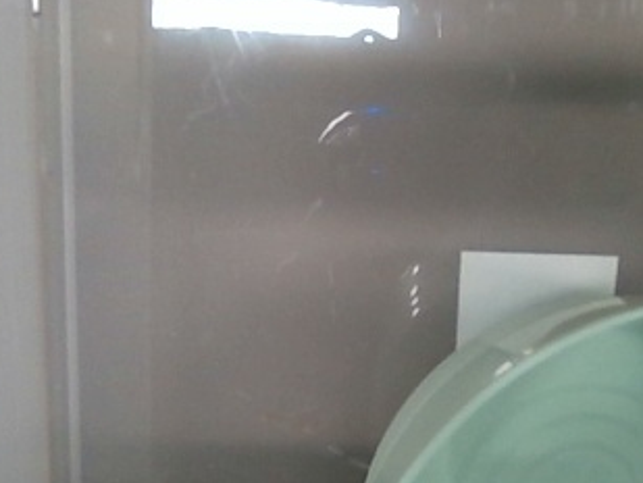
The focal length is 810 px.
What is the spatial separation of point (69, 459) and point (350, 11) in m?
0.119

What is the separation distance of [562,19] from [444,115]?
0.031 metres

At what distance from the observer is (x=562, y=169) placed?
0.557 ft

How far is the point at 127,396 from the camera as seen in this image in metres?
0.187

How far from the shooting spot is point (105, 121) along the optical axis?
0.176m

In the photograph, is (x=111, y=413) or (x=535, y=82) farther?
(x=111, y=413)

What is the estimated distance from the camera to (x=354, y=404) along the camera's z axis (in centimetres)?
18.3

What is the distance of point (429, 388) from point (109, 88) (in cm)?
9.2

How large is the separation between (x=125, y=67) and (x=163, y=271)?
0.142ft

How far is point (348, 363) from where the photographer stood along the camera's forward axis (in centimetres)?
18.2

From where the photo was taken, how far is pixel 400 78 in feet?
0.557

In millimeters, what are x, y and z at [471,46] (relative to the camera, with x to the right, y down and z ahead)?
(31, -40, 167)

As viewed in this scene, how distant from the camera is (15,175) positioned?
17.8cm

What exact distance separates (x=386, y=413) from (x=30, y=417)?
0.080m

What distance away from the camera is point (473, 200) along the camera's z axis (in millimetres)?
173

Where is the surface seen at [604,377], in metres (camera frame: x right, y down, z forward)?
(0.061, 0.029, 0.167)

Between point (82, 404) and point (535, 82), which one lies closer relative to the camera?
point (535, 82)

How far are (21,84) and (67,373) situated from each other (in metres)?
0.063

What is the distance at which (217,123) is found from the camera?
0.175 metres

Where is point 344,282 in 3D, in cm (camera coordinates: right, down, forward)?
(0.5, 0.9, 17.9)
